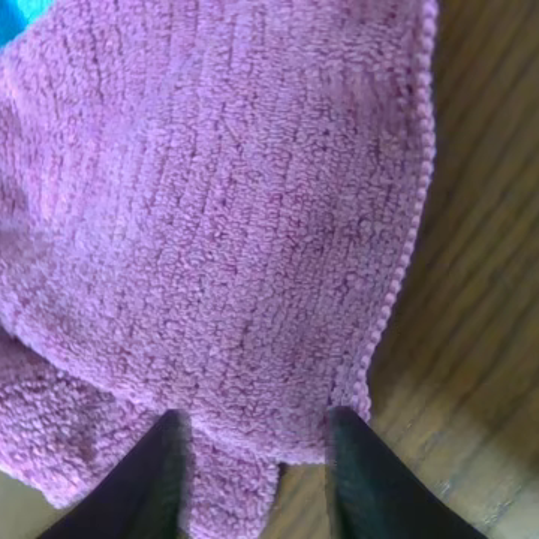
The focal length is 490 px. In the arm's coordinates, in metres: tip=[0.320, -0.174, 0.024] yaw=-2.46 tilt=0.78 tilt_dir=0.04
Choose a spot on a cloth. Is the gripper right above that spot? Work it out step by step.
Cloth: pixel (126, 259)
Spot straight below the gripper: (306, 421)
Offset right in the image ≈ -0.054 m
Offset up in the image ≈ 0.037 m
Image right, in the arm's axes = (cos(yaw), sin(yaw)) = (cos(-2.46), sin(-2.46)) = (-0.777, -0.630)
Image up, in the arm's axes = (-sin(yaw), cos(yaw)) = (0.630, -0.777)
Move = offset right · image right + offset up · image up = -0.054 · (-0.777, -0.630) + 0.037 · (0.630, -0.777) = (0.065, 0.005) m
New position = tip + move = (0.320, -0.174) + (0.065, 0.005) = (0.385, -0.169) m
Distance to move = √(0.065² + 0.005²) = 0.065 m
Lined up (within 0.02 m)? 0.065 ≥ 0.02, so no
